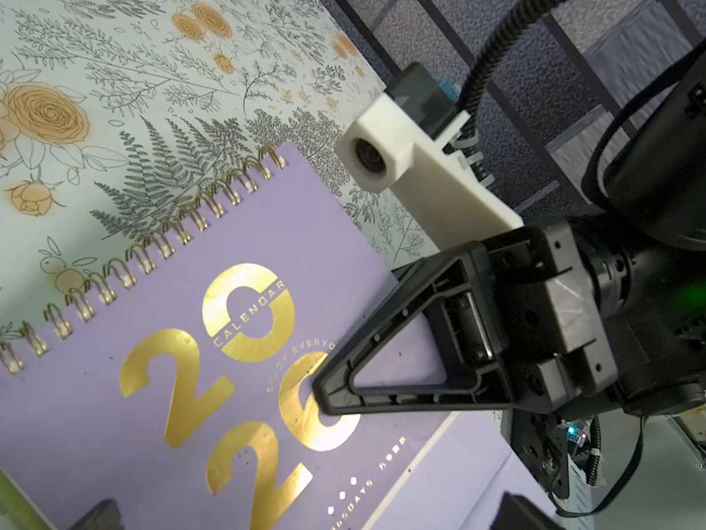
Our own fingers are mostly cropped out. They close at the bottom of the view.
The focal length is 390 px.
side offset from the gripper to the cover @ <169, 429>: Left by 5 centimeters.
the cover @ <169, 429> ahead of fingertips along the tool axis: 4 centimeters.
